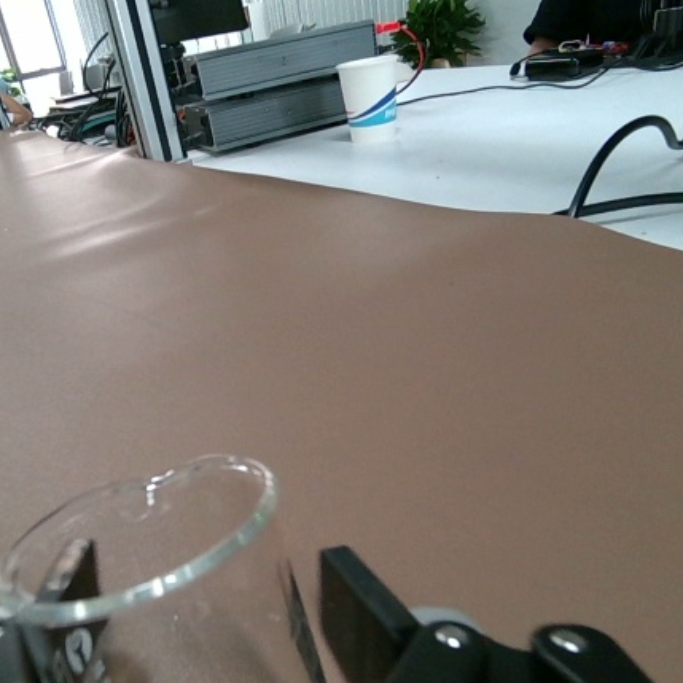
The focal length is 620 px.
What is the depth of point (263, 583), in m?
0.126
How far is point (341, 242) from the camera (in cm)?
38.6
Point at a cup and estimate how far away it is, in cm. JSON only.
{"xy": [366, 78], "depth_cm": 66.4}
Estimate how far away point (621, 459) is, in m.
0.180
